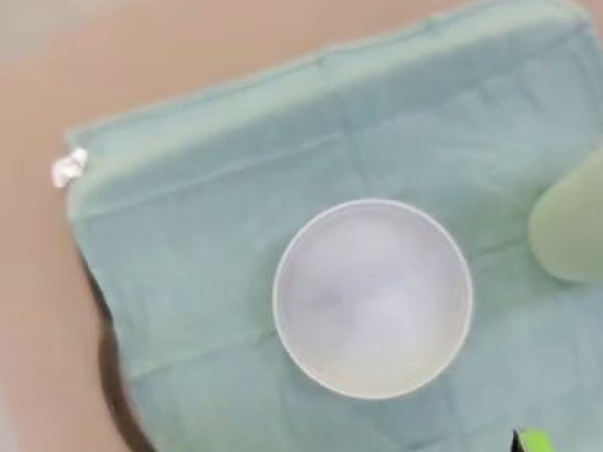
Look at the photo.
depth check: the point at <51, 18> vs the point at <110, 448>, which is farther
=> The point at <51, 18>
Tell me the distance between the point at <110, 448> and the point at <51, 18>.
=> Roughly 1131 mm
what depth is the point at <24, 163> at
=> Roughly 369 mm
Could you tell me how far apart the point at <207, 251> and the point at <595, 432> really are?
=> Roughly 306 mm
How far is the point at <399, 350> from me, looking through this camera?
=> Roughly 348 mm
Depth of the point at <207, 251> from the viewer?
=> Roughly 362 mm
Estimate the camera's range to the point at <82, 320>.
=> Roughly 359 mm
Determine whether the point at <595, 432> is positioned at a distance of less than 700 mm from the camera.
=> Yes
